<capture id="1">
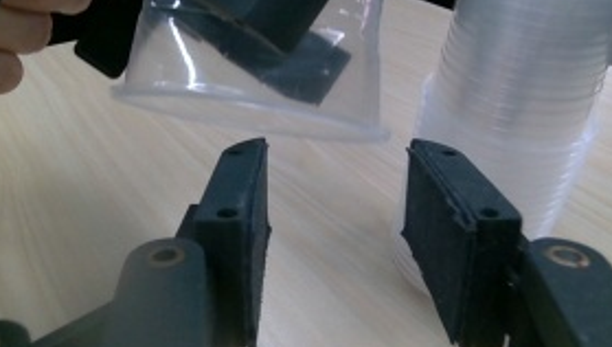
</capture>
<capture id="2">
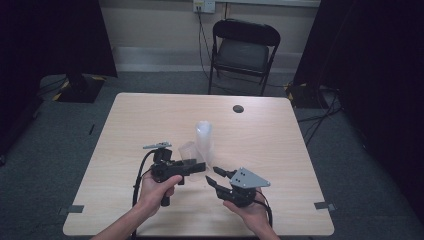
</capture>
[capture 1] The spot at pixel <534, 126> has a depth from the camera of 6.9 in.
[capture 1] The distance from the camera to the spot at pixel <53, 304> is 8.6 in.
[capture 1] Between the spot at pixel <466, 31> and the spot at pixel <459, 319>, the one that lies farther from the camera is the spot at pixel <466, 31>.
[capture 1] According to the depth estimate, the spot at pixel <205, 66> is 3.9 in from the camera.
